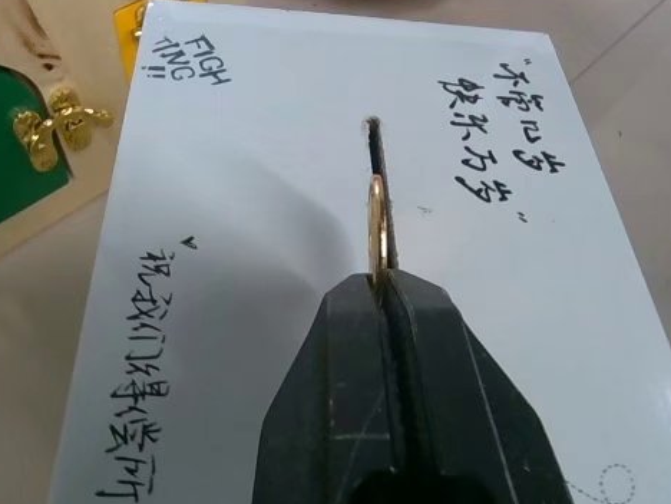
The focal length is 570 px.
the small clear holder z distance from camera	not in frame
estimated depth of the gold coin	0.118 m
